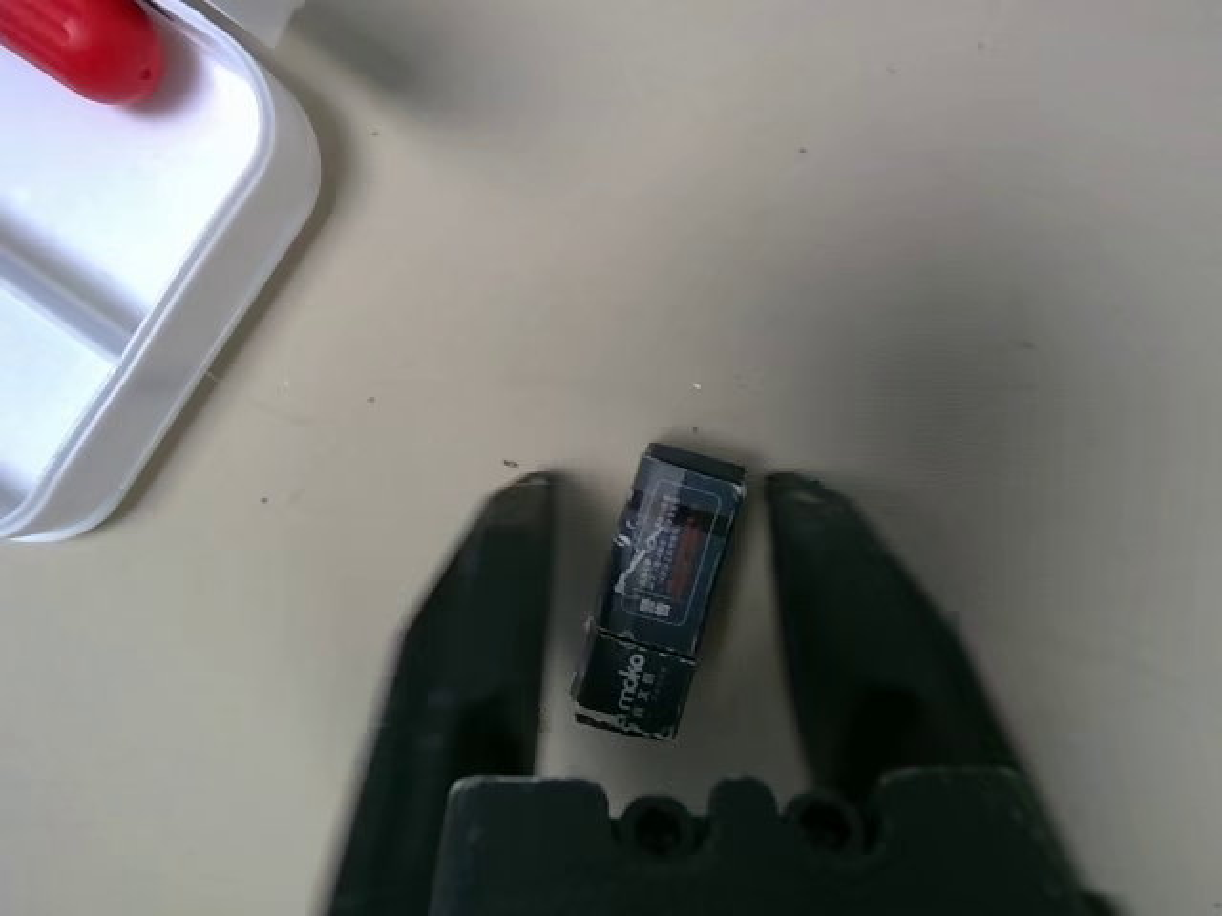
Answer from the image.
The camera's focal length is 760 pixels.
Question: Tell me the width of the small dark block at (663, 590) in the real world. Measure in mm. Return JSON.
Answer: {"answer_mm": 15}

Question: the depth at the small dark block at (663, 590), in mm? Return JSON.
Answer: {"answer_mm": 110}

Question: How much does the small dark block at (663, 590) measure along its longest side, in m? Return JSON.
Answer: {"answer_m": 0.042}

